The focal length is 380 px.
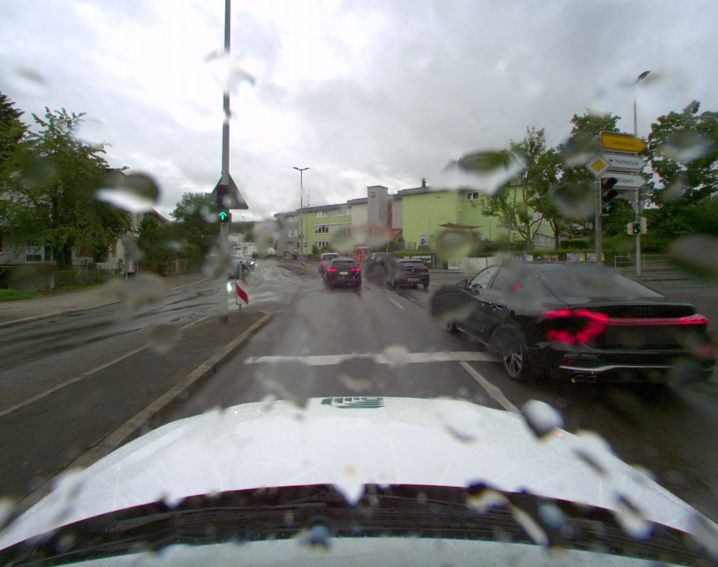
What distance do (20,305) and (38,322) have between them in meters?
4.77

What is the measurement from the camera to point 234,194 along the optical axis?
8.42m

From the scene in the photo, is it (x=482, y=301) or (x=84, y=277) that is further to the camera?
(x=84, y=277)

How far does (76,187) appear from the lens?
22.9 metres

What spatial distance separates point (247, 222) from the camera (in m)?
9.33

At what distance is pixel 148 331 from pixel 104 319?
114 inches

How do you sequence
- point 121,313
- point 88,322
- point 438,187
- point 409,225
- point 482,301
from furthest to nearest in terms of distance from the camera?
point 409,225
point 438,187
point 121,313
point 88,322
point 482,301

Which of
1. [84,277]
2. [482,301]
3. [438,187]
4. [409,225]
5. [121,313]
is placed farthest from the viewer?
[409,225]

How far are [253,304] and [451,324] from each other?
15.9 feet

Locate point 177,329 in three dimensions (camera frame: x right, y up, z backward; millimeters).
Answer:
(-4071, -986, -8448)

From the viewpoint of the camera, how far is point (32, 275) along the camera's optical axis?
93.7 ft

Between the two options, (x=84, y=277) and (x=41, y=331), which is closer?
(x=41, y=331)

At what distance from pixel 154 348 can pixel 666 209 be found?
4148 centimetres

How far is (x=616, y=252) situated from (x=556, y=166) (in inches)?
390

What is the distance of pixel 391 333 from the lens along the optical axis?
7520 mm

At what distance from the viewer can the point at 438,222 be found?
5486 cm

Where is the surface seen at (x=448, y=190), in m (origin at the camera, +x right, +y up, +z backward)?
(12.70, 13.24, -53.63)

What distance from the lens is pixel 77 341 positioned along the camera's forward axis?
24.1 ft

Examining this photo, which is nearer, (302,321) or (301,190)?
(302,321)

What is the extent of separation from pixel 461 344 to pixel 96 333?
741 cm

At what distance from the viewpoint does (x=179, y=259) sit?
3246cm

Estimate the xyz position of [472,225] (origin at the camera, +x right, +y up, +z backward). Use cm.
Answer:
(1620, 843, -5470)

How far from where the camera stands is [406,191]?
56979 mm
